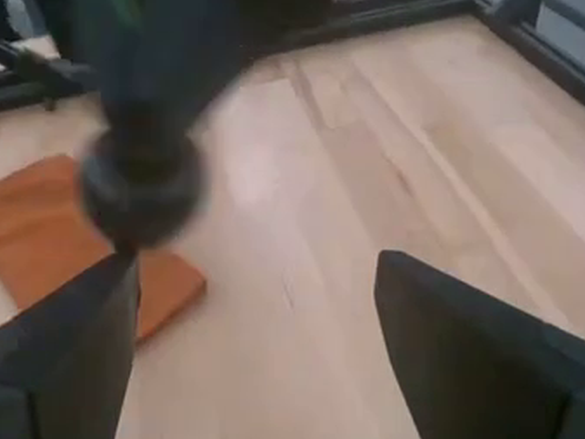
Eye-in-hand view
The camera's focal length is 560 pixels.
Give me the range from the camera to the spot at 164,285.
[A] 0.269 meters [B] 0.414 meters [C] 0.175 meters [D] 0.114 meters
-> [B] 0.414 meters
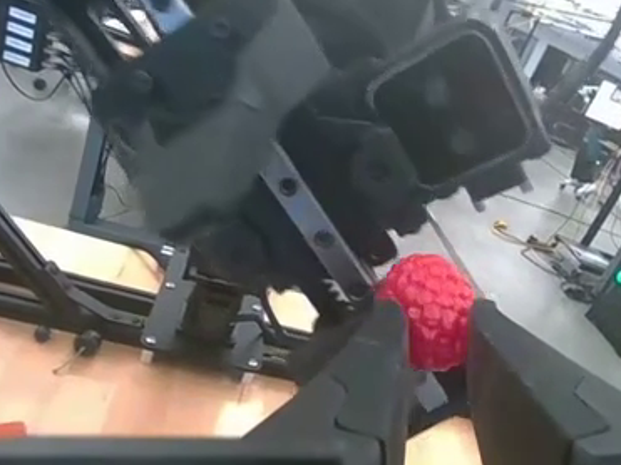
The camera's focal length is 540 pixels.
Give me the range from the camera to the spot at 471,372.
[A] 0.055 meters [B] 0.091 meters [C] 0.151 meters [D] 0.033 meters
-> [B] 0.091 meters
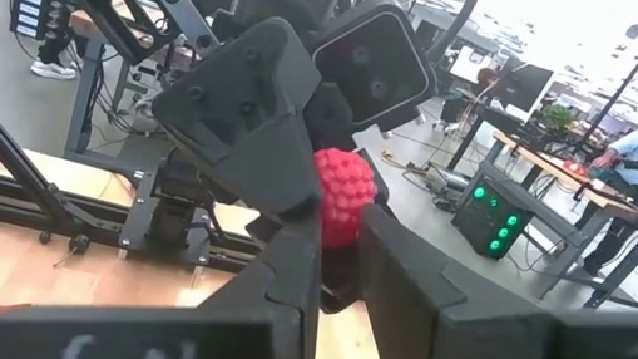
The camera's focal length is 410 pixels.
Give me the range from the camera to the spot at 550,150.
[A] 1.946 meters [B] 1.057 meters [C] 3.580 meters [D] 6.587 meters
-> [C] 3.580 meters
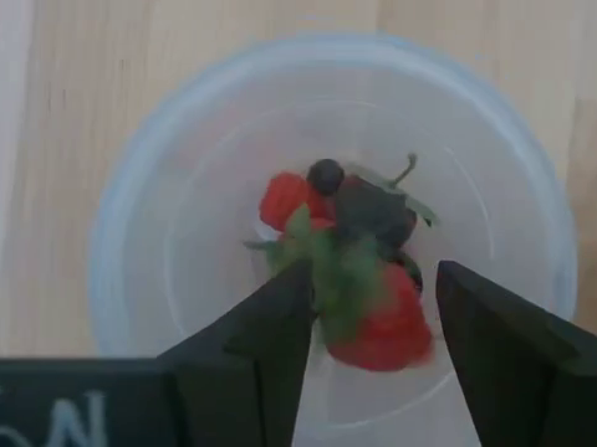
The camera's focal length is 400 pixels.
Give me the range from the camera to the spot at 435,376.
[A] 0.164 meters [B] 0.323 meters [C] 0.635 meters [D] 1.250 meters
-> [A] 0.164 meters
